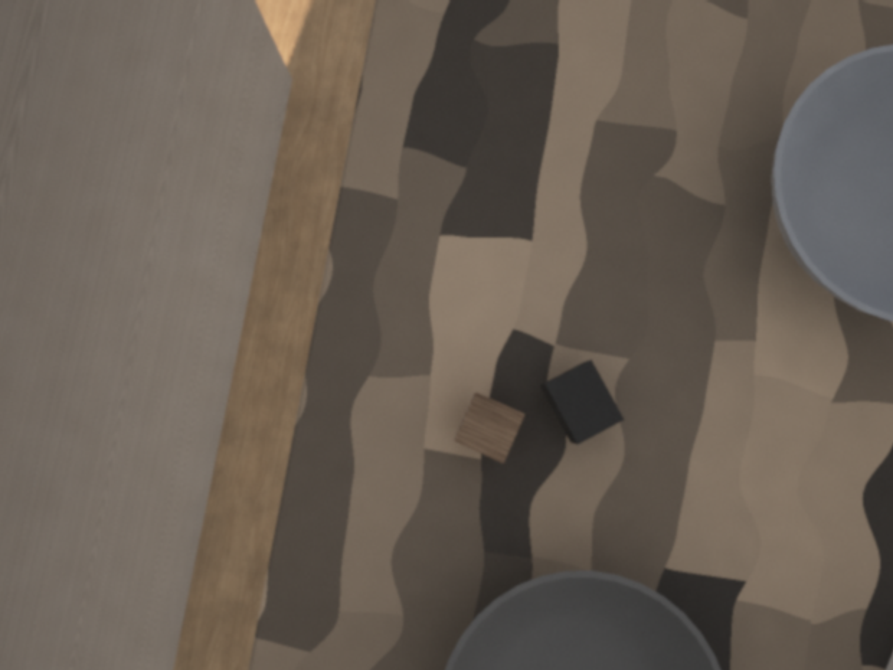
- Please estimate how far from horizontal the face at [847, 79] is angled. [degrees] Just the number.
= 64
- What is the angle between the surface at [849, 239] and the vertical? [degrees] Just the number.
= 90
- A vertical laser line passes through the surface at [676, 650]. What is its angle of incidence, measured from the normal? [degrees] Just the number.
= 49
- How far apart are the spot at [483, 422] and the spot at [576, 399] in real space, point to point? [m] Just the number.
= 0.05
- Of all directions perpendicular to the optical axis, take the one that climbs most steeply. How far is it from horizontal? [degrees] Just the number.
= 7
